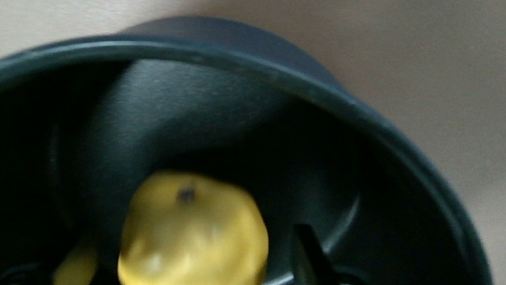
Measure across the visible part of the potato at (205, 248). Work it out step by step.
Actual size ≈ 5.9 cm
Edges: (120, 248), (268, 248)
Size in the image = 268 - 120 = 148 px
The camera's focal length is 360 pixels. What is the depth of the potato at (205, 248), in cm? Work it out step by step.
Distance from the camera = focal length · actual size / size in the image = 360 · 5.9 / 148 = 14.4 cm
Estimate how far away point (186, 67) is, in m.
0.158
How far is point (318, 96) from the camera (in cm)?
7.0
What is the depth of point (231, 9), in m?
0.150
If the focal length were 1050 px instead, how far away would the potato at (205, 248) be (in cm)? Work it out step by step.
Distance from the camera = focal length · actual size / size in the image = 1050 · 5.9 / 148 = 41.9 cm
